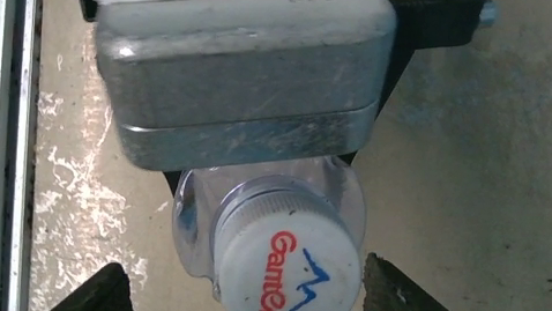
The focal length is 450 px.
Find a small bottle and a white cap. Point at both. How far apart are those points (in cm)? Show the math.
Small bottle: at (271, 230), depth ≈ 9.2 cm
White cap: at (288, 263), depth ≈ 9.4 cm
Difference in the image plane ≈ 0.8 cm
Depth difference = 9.4 − 9.2 = 0.2 cm
Total distance = √(difference in the image plane² + depth difference²) = √(0.8² + 0.2²) = 0.8 cm
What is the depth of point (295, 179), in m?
0.111
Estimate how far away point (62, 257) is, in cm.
29.9
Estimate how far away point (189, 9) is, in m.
0.060
